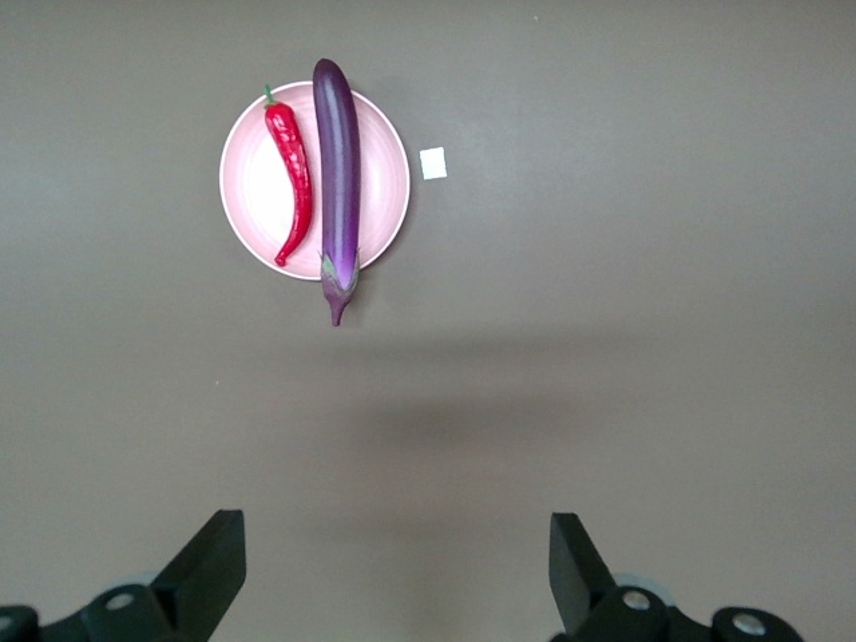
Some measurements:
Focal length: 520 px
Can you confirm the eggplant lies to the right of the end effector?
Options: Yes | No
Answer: No
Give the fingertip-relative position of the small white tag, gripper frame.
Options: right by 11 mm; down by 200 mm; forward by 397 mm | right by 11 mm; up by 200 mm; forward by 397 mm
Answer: right by 11 mm; up by 200 mm; forward by 397 mm
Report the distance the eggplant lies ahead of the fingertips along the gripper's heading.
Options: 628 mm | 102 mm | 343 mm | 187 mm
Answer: 343 mm
